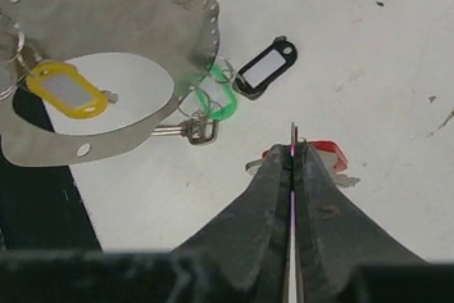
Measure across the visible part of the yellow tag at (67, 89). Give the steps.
Actual span ≈ 1.9 cm
Opposite edges: (56, 107), (79, 73)
Span in the image = √((79 - 56)² + (107 - 73)²) = 41 px
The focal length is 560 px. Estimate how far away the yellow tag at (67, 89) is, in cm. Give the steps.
Distance from the camera = focal length · actual span / span in the image = 560 · 1.9 / 41 = 26.0 cm
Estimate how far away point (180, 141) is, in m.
0.382
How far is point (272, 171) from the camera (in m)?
0.120
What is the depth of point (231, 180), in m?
0.361
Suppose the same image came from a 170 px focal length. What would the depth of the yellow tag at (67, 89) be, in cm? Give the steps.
Distance from the camera = focal length · actual span / span in the image = 170 · 1.9 / 41 = 7.9 cm
